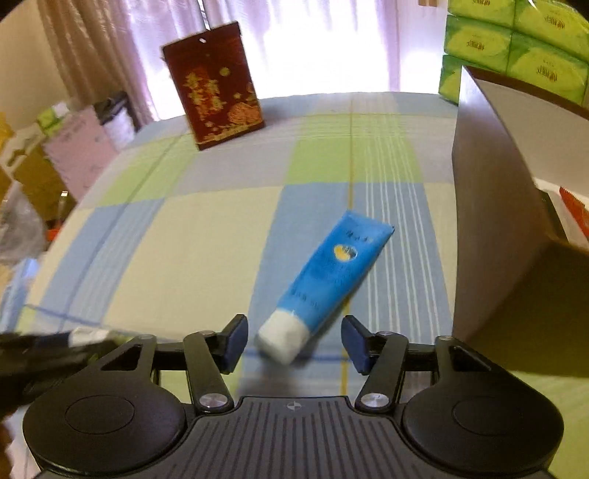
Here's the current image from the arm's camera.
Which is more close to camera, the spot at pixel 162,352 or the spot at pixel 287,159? spot at pixel 162,352
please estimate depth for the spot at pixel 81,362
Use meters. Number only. 0.102
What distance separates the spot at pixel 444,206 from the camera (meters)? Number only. 0.228
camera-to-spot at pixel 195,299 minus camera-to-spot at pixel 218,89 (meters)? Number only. -0.088
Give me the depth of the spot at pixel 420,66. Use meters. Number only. 0.923
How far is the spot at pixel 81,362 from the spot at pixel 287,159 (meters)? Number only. 0.282
